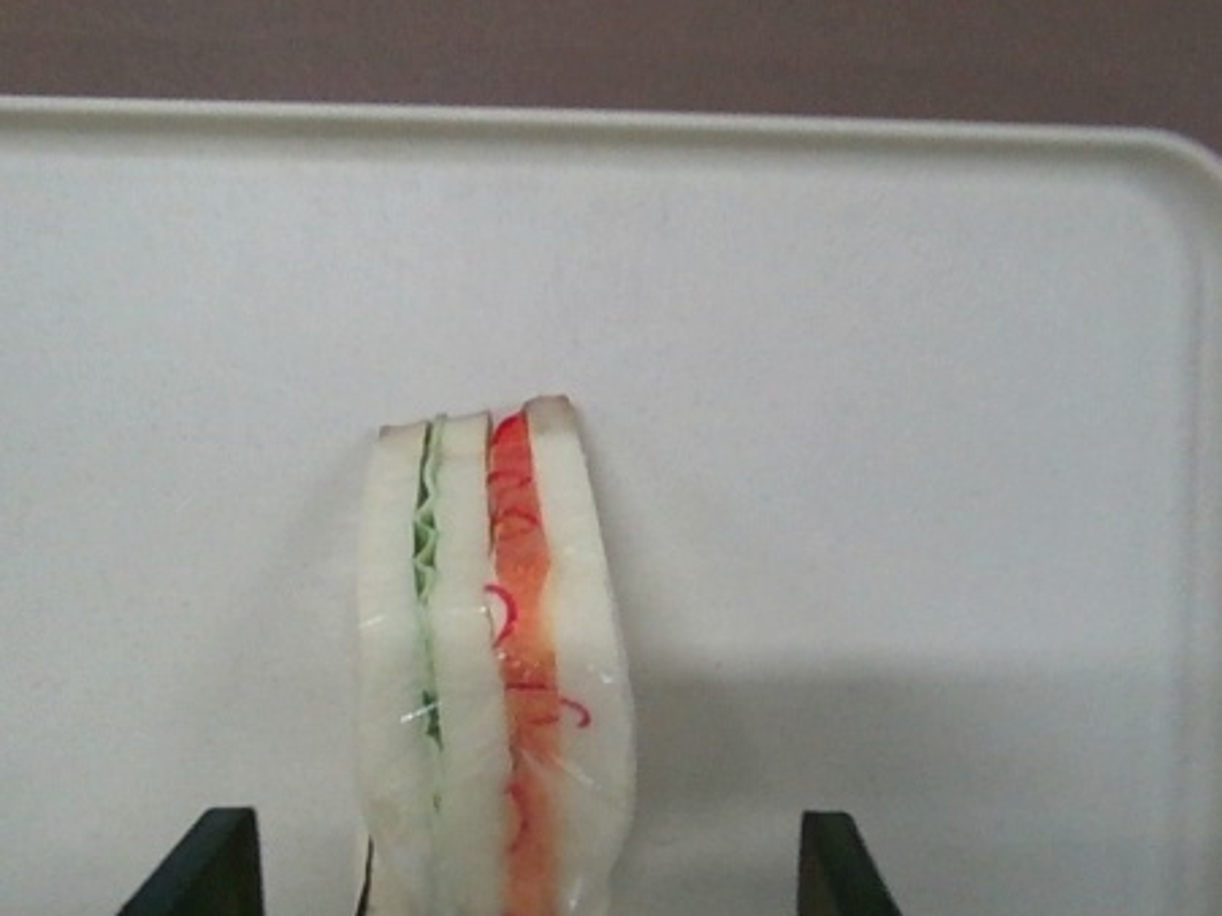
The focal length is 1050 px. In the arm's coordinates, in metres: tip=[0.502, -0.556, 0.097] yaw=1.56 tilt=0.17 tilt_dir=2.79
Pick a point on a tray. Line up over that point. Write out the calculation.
Tray: pixel (63, 380)
Where the gripper would land: (538, 789)
Gap right in the image ~ -0.112 m
Gap up in the image ~ 0.082 m
Image right, in the arm's axes = (cos(yaw), sin(yaw)) = (cos(1.56), sin(1.56)) = (0.011, 1.000)
Image up, in the arm's axes = (-sin(yaw), cos(yaw)) = (-1.000, 0.011)
Move = gap right * image right + gap up * image up = -0.112 * (0.011, 1.000) + 0.082 * (-1.000, 0.011) = (-0.083, -0.111) m
New position = tip + move = (0.502, -0.556) + (-0.083, -0.111) = (0.419, -0.667) m
Distance to move = sqrt((-0.083)**2 + (-0.111)**2) = 0.139 m
Lined up before the move (within 0.02 m)? 0.139 >= 0.02, so no
